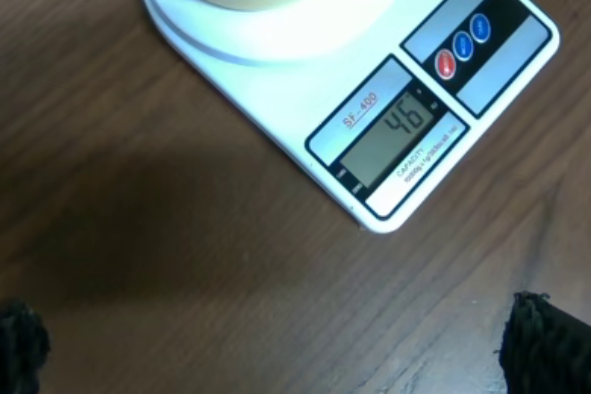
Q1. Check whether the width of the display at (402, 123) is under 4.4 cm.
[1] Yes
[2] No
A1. 1

